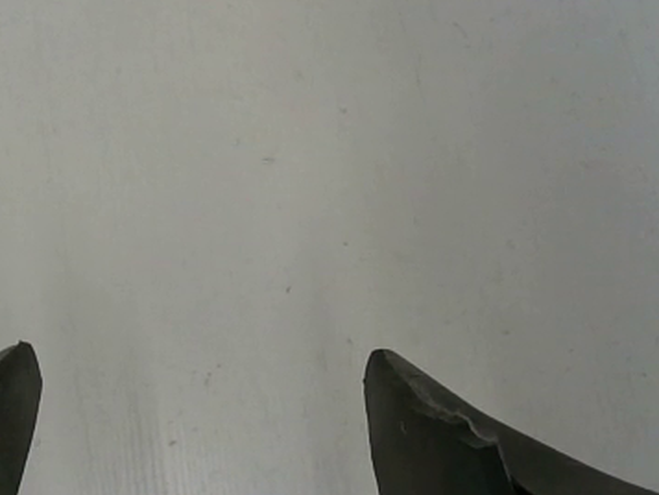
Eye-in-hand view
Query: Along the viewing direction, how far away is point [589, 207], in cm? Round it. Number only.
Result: 35
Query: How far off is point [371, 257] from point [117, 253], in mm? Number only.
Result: 125
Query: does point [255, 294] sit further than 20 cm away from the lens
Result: yes
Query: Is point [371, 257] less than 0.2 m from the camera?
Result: no
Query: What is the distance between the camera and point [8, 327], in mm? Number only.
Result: 342
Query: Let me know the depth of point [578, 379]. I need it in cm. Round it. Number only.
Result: 33
